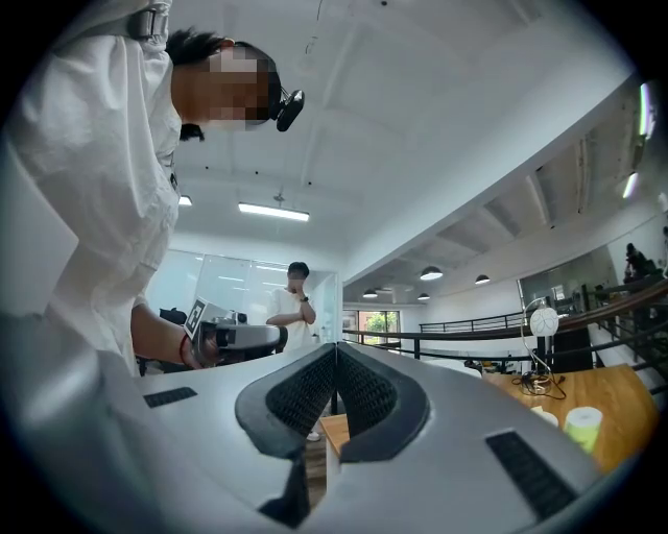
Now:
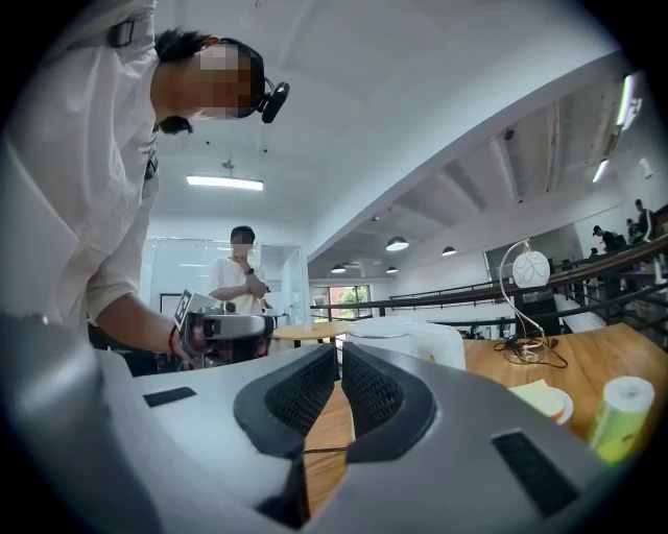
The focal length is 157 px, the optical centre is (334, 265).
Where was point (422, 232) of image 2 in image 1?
[455, 259]
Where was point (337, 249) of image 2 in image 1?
[370, 274]
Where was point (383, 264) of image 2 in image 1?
[415, 291]
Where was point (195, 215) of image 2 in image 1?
[241, 236]
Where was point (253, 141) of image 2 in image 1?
[299, 174]
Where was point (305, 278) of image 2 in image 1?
[339, 303]
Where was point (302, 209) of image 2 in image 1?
[339, 236]
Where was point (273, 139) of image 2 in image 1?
[318, 173]
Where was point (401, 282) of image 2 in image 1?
[432, 309]
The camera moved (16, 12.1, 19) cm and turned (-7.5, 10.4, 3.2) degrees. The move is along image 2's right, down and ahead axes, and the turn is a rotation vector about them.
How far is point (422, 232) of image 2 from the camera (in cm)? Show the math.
Match in image 1: (455, 259)
Lens distortion: too large to triangulate
Estimated depth ≈ 580.2 cm
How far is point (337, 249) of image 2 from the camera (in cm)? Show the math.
Match in image 1: (370, 274)
Lens distortion: small
Corrected for the turn = (370, 274) rotated by (7.5, -10.4, -3.2) degrees = (341, 252)
Shift in x = 341 - 337 = 4 px, too small to triangulate
Estimated depth ≈ 625.3 cm
